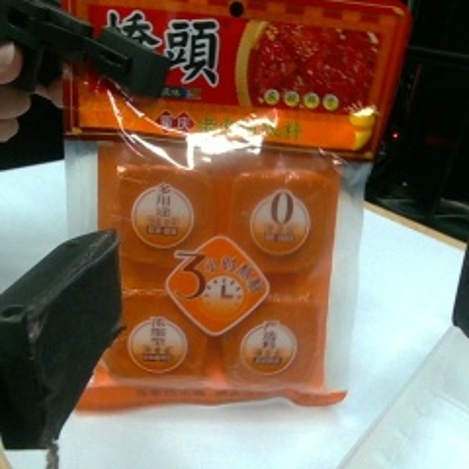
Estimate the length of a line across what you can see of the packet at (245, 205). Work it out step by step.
Actual size ~ 17.1 cm
Edge pixels: (69, 205), (362, 205)
Apparent size = 362 - 69 = 293 px
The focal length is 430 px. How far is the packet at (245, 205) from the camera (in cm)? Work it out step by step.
Distance from the camera = focal length * actual size / apparent size = 430 * 17.1 / 293 = 25.1 cm
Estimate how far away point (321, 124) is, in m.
0.243
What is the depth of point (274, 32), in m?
0.228
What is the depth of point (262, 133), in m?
0.241
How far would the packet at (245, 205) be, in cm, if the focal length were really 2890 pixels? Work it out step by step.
Distance from the camera = focal length * actual size / apparent size = 2890 * 17.1 / 293 = 168.7 cm
